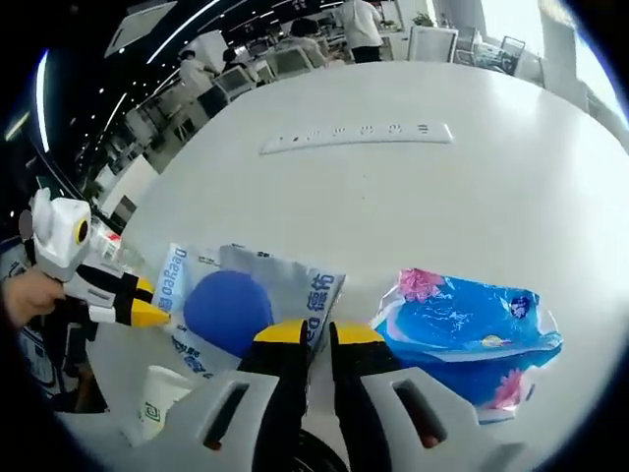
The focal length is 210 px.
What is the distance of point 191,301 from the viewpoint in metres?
0.173

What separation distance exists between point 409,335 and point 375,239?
9.2cm

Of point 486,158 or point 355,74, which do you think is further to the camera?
point 355,74

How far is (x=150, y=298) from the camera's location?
171mm

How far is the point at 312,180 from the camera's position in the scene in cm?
23.8

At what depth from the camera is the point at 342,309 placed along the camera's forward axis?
0.146 m

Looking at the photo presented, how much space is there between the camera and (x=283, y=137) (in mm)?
329

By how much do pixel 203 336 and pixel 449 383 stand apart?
0.196 metres

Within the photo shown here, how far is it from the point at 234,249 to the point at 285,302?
0.078 metres

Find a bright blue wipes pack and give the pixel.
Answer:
(462, 329)

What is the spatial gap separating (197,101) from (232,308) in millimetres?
3906

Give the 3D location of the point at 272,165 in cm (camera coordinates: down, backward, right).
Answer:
(-9.6, -28.5, -6.4)

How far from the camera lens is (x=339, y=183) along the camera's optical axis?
22.2 centimetres

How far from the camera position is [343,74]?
0.504 meters

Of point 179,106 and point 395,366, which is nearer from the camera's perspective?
point 395,366

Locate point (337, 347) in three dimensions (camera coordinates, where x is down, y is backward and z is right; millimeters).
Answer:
(51, -82, 9)

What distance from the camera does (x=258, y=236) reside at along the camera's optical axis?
0.213 metres
